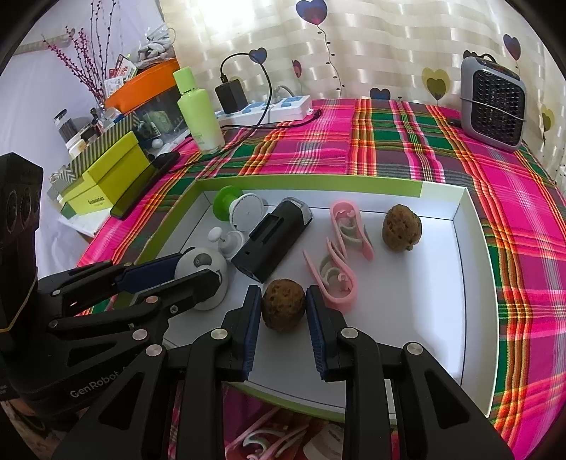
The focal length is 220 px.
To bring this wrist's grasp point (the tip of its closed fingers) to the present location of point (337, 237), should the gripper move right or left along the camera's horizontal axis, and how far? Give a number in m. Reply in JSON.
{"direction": "right", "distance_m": 0.036}

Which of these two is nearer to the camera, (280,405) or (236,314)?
(280,405)

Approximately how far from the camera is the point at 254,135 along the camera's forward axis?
12.74 inches

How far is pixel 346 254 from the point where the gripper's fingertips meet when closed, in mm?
48

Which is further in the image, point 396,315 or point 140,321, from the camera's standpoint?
point 396,315

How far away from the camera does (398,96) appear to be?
0.33 meters

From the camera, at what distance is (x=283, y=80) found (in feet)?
1.36

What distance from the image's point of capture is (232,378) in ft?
0.21

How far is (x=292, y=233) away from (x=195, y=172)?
218 millimetres

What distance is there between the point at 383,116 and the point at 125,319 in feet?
1.27

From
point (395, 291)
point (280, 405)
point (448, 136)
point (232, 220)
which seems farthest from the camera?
point (448, 136)

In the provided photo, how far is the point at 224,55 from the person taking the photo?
38.5cm

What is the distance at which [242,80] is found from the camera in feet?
1.44

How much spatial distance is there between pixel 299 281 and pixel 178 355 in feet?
0.30

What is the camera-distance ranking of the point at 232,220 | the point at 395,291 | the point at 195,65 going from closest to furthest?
the point at 395,291
the point at 232,220
the point at 195,65

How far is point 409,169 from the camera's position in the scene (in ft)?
0.61

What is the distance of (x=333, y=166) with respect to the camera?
0.21 m

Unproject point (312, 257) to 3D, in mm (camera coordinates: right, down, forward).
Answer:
(22, 14, 151)

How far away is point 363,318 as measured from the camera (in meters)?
0.12

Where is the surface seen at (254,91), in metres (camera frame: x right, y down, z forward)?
(-0.068, -0.367, 0.457)

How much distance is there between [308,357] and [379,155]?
210 mm

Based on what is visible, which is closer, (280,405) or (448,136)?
(280,405)

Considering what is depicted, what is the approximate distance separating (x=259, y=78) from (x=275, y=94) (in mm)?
61

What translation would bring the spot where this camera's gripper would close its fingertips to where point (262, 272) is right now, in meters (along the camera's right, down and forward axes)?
(-0.013, -0.013, 0.012)

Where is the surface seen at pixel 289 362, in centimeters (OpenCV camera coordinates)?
(0.5, 7.1, 11.0)

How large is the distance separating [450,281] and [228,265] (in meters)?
0.16

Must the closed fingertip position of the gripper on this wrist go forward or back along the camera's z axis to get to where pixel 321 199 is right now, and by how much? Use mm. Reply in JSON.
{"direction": "forward", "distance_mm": 39}
